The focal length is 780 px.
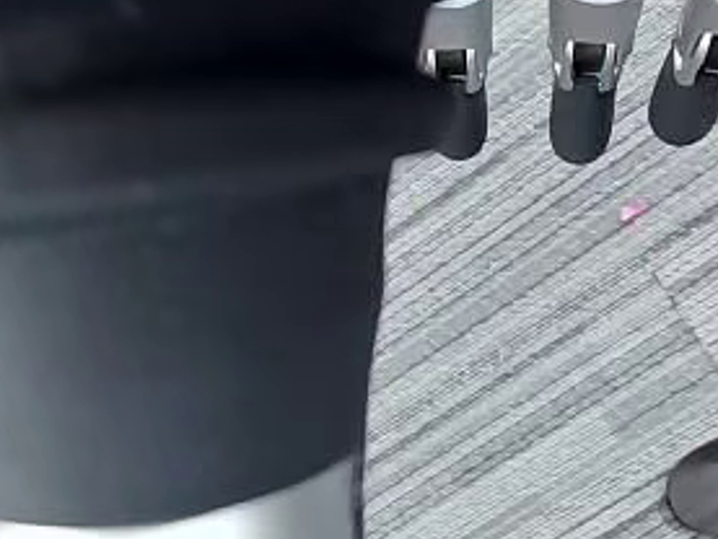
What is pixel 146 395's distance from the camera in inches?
2.19

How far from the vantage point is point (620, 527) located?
53.8 centimetres

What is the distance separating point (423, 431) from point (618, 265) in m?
0.197

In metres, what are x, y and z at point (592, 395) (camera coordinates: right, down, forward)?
(0.173, 0.093, 0.561)

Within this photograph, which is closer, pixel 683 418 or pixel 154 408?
pixel 154 408

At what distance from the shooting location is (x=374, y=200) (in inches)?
2.43

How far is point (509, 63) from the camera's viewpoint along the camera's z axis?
2.041ft

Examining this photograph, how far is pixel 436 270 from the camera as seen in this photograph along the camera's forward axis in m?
0.620

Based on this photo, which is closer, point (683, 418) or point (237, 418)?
point (237, 418)

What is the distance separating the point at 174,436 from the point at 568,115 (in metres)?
0.169

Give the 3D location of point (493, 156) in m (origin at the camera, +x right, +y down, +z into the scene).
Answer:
(0.106, -0.089, 0.615)

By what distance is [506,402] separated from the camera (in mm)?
583

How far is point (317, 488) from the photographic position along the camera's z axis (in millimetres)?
62

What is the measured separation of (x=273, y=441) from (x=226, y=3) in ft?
0.099

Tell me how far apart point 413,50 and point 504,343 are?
1.799 feet

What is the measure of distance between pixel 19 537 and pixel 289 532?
1.9cm

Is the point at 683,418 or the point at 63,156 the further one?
the point at 683,418

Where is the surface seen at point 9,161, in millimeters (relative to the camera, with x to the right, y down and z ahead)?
(-20, -6, 50)

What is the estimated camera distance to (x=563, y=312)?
0.577 m

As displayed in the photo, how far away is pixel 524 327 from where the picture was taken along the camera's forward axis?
1.924 ft
